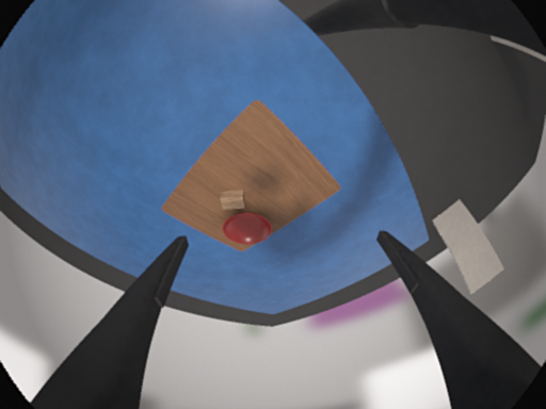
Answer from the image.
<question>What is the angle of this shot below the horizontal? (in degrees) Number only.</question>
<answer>45</answer>
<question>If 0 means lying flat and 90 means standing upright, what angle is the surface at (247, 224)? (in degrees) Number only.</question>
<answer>0</answer>
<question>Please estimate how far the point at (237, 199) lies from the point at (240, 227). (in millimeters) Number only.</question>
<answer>106</answer>
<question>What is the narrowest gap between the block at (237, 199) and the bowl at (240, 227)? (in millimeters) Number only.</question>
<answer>11</answer>
